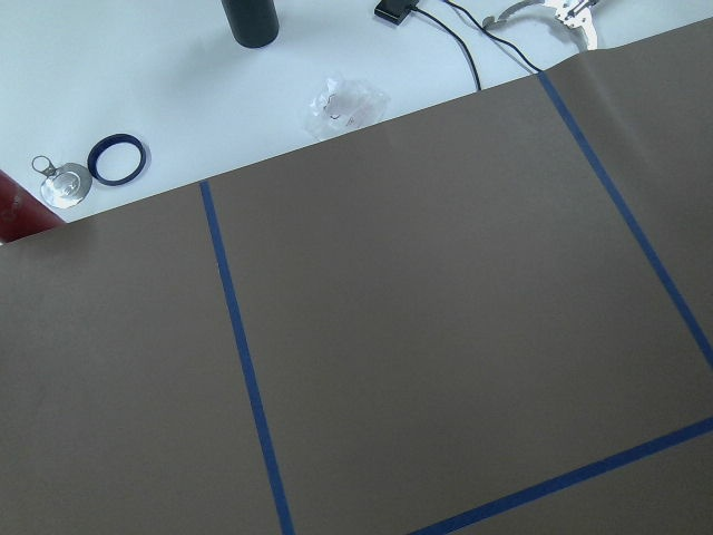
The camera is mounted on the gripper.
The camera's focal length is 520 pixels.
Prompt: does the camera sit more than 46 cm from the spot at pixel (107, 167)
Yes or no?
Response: yes

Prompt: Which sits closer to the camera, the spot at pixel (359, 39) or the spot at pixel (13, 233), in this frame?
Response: the spot at pixel (13, 233)

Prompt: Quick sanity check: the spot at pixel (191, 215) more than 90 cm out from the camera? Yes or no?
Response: no

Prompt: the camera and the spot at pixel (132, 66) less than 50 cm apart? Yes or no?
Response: no

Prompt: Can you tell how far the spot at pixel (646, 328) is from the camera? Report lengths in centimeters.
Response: 48.7 cm

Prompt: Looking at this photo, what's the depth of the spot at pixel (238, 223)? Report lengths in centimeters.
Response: 54.9 cm

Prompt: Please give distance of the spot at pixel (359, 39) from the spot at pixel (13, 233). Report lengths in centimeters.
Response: 52.9 cm

